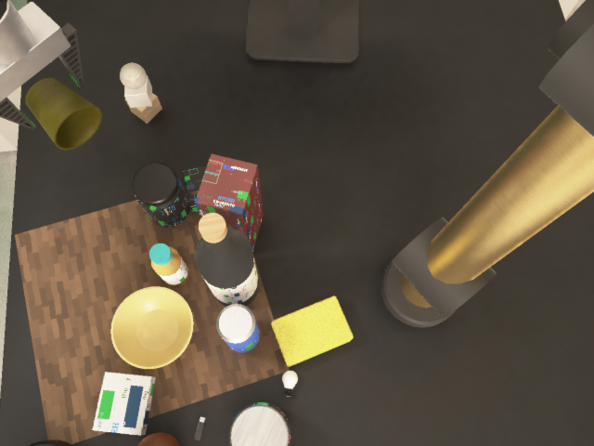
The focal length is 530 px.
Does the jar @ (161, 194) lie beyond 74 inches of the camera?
no

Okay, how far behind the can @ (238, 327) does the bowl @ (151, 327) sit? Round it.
~5 inches

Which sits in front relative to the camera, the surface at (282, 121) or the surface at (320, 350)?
the surface at (320, 350)

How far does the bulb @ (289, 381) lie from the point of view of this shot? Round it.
~31 inches

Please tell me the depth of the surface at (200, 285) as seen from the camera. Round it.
~34 inches

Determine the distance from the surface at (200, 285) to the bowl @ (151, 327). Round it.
~4 inches

